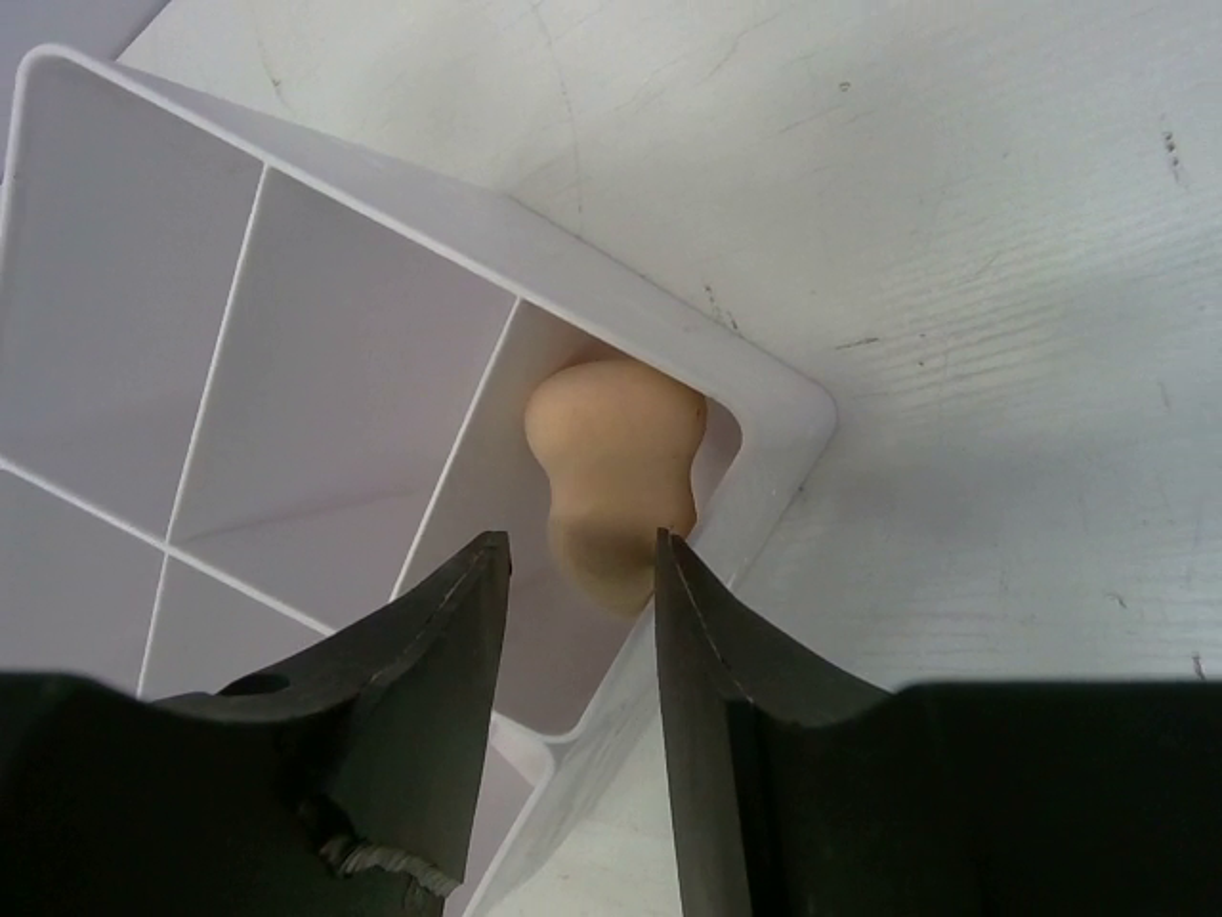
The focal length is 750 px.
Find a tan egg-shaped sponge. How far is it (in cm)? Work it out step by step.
Pixel: (613, 425)
Edge pixels: (615, 358), (615, 614)
Apparent size = 614 - 358 = 256 px
Real size ≈ 5.5 cm
Depth = focal length × real size / apparent size = 750 × 5.5 / 256 = 16.1 cm
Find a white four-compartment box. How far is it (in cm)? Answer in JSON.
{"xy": [281, 335], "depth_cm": 16.6}
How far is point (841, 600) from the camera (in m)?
0.21
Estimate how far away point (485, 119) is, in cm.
25.2
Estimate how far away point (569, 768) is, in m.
0.19
